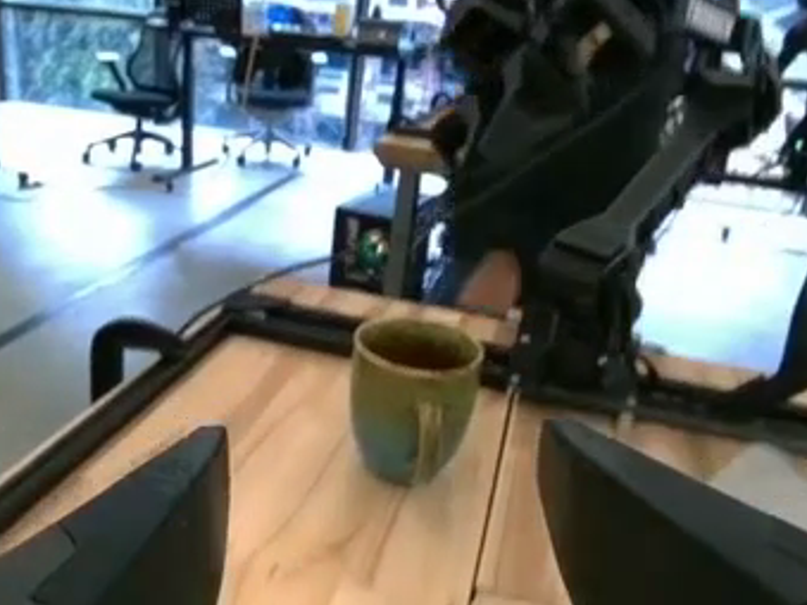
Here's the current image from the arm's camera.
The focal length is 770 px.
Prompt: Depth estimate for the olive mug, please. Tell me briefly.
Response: Close to 55.4 cm.

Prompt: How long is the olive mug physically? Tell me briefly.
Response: Best guess, 13.4 cm.

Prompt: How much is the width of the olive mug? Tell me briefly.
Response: Probably around 9.3 cm.

